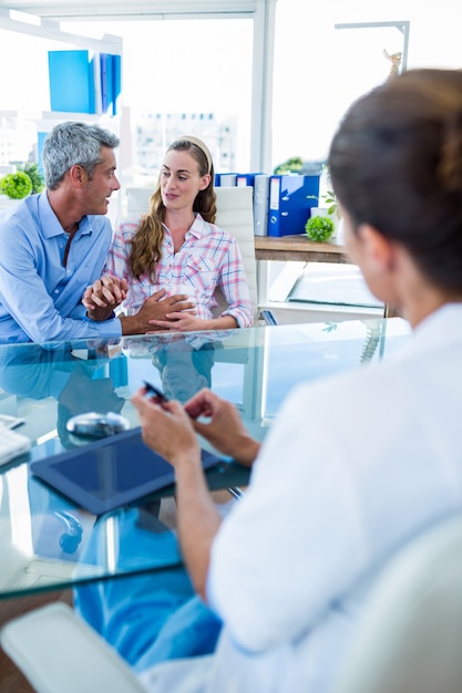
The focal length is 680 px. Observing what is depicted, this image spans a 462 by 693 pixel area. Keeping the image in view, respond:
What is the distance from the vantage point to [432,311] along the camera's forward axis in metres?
0.73

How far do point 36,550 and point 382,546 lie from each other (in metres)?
0.73

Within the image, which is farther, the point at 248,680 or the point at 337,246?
the point at 337,246

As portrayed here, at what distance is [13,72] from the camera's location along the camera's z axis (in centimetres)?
414

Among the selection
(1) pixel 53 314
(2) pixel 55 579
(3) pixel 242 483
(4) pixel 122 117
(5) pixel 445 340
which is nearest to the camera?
(5) pixel 445 340

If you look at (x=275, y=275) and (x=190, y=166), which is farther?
(x=275, y=275)

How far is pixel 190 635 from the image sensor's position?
1010 millimetres

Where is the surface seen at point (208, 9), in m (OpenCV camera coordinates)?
(-0.14, -2.09, 4.20)

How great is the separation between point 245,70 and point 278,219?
1.18m

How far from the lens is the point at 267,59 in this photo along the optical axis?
4.18 meters

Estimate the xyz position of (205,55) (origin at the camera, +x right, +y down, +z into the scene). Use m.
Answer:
(-0.16, -1.87, 4.34)

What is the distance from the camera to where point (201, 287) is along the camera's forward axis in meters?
2.82

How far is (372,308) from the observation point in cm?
445

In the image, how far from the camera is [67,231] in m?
2.61

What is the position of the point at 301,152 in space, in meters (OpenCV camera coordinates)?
(0.45, -1.24, 4.31)

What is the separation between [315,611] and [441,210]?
40cm

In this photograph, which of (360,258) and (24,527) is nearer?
(360,258)

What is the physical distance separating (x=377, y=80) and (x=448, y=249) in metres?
3.86

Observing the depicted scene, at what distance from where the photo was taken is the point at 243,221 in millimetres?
3111

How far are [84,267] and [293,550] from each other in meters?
2.14

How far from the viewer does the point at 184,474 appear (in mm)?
988

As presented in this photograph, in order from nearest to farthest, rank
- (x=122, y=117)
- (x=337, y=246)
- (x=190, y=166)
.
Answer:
1. (x=190, y=166)
2. (x=337, y=246)
3. (x=122, y=117)

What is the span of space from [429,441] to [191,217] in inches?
94.3
